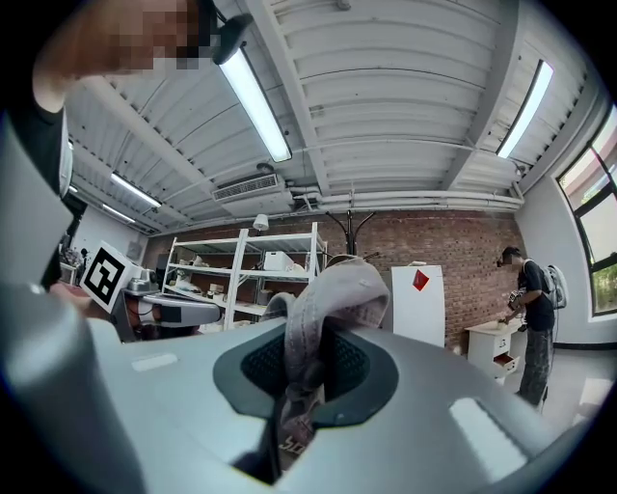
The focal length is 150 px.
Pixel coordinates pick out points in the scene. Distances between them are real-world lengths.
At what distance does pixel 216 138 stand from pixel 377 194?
2.22 metres

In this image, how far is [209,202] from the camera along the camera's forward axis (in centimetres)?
282.7

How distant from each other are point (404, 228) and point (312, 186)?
1.50 m

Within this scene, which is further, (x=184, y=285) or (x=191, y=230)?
(x=191, y=230)

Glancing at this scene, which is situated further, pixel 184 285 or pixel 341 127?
pixel 184 285

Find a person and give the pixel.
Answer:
(531, 318)

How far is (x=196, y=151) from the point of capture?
1571 millimetres

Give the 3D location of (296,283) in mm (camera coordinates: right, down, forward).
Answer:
(-195, 561, 2079)

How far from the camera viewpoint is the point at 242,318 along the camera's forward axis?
80.88 inches

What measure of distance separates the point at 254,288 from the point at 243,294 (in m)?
0.26

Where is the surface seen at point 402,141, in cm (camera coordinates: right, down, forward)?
(97.7, -109.1, 118.9)

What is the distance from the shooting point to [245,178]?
7.091 feet

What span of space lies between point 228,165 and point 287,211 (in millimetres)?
1197

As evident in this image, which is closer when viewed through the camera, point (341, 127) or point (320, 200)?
point (341, 127)

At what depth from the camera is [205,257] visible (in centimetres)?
283.2

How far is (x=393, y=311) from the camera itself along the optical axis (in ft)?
3.71

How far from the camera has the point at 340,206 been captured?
2.05 metres

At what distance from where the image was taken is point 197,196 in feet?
8.57

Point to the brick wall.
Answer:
(452, 246)
